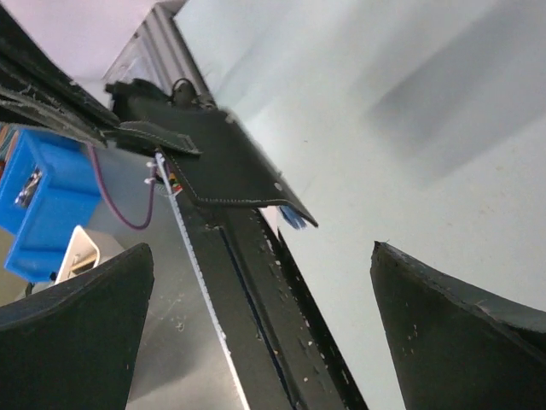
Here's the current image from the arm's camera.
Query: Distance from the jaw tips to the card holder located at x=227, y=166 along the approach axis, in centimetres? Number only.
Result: 8.7
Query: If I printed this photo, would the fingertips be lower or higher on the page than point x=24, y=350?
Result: higher
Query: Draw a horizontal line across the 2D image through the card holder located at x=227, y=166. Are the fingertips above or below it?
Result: below
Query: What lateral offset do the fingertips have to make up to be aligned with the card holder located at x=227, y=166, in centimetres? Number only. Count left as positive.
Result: 2.3
